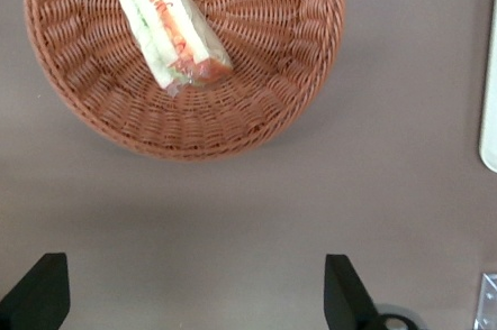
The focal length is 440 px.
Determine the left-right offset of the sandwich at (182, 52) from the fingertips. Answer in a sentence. Lining my fingers up with the sandwich at (182, 52) takes a sideways move of 1.0 in to the left.
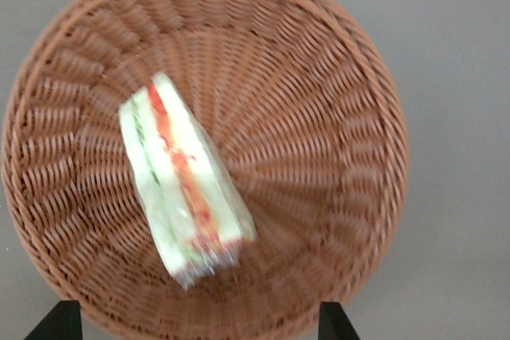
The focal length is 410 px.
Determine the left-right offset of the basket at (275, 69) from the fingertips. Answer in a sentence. Lining my fingers up with the basket at (275, 69) takes a sideways move of 1.8 in to the right.
